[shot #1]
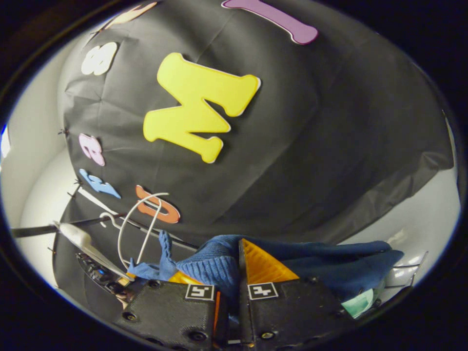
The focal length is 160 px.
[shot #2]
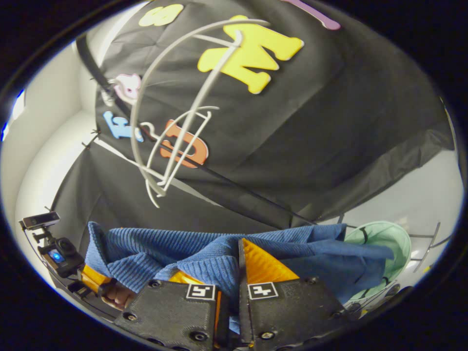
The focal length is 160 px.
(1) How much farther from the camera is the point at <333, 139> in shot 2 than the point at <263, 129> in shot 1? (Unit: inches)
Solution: 6.6 inches
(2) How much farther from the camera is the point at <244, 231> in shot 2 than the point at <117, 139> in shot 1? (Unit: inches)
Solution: 18.7 inches
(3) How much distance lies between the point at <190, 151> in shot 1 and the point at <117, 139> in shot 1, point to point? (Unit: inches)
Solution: 14.2 inches
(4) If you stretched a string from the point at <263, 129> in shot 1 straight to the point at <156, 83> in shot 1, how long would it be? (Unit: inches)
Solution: 14.3 inches
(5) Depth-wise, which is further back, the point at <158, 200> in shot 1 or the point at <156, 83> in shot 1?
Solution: the point at <158, 200> in shot 1
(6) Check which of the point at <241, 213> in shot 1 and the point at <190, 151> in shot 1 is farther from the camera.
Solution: the point at <241, 213> in shot 1
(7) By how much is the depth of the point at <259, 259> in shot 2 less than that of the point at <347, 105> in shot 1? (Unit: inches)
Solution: 8.6 inches
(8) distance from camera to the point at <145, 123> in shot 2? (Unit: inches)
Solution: 28.5 inches
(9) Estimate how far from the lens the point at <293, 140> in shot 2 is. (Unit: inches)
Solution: 25.0 inches
